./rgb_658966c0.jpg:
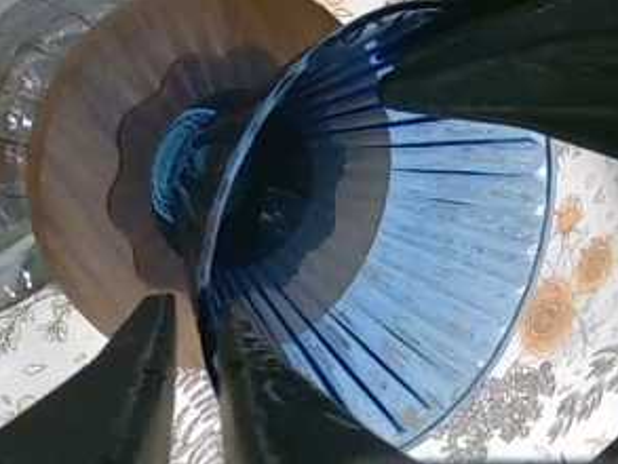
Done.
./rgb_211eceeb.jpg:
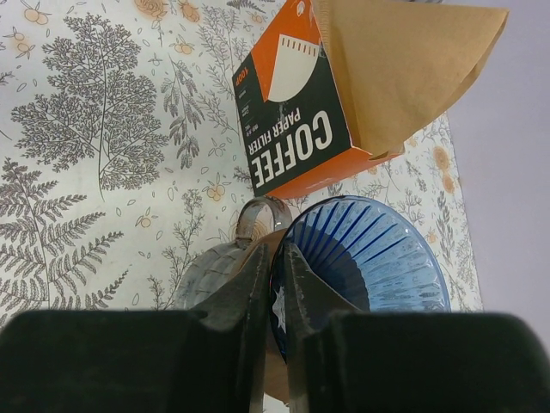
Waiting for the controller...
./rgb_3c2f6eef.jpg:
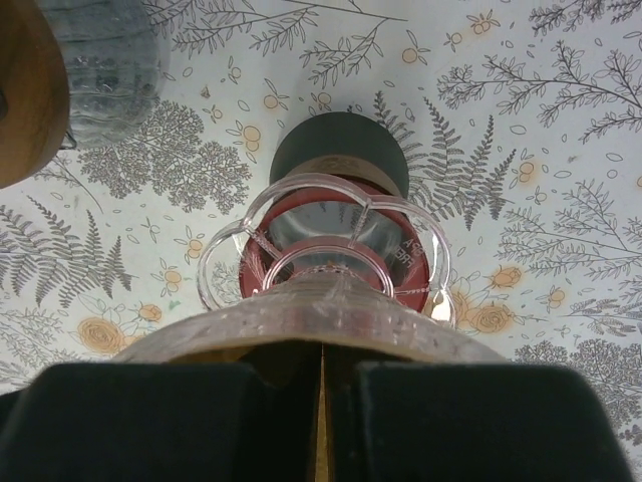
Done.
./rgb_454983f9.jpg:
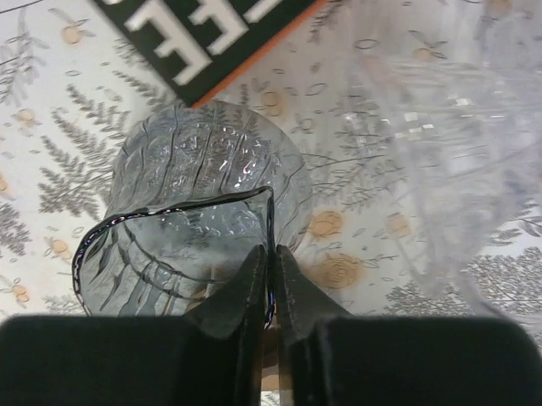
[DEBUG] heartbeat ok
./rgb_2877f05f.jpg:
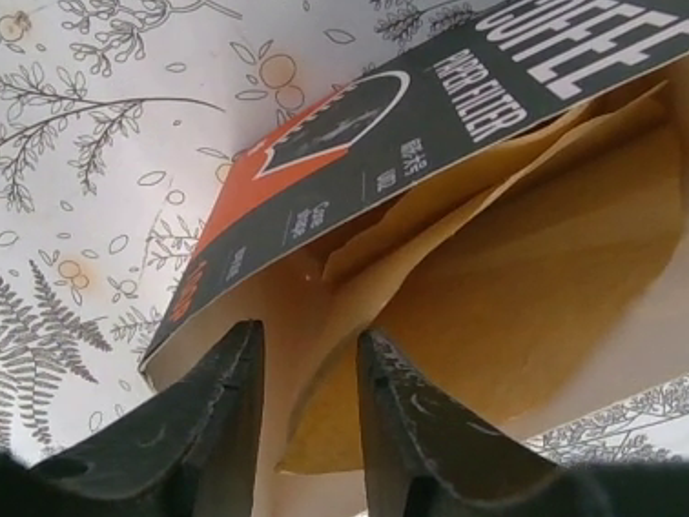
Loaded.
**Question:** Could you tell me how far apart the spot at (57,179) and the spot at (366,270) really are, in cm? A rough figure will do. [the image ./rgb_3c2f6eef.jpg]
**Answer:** The actual distance between the spot at (57,179) and the spot at (366,270) is close to 26 centimetres.

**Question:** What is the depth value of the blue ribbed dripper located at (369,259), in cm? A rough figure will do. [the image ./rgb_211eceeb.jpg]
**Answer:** The camera's distance to the blue ribbed dripper located at (369,259) comes out to 18 centimetres.

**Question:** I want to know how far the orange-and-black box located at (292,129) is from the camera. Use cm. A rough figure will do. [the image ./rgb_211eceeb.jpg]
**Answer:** The distance between the lens and the orange-and-black box located at (292,129) is 27 centimetres.

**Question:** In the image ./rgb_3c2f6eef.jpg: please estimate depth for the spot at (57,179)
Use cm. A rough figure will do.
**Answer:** The estimated depth of the spot at (57,179) from the camera is 28 centimetres.

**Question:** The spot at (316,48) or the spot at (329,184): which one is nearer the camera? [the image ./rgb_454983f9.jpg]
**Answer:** Of the two, the spot at (316,48) and the spot at (329,184), the one nearest the camera is the spot at (316,48).

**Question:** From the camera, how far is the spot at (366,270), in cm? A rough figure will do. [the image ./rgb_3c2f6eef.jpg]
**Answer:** The depth of the spot at (366,270) is 13 centimetres.

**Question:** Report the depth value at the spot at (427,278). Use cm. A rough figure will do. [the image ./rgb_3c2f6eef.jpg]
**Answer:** The spot at (427,278) sits 14 centimetres from the camera.

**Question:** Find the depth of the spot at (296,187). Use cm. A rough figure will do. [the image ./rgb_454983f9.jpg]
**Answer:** The camera is separated from the spot at (296,187) by 20 centimetres.

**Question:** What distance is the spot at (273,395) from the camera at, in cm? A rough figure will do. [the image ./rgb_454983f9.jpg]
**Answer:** The range from the camera to the spot at (273,395) is 31 centimetres.

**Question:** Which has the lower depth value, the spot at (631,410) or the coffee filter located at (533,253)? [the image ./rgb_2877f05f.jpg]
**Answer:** Of the two, the spot at (631,410) and the coffee filter located at (533,253), the one nearest the camera is the coffee filter located at (533,253).

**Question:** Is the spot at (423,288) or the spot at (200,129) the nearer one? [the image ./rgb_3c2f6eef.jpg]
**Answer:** Depth-wise, of the spot at (423,288) and the spot at (200,129), the nearer is the spot at (423,288).

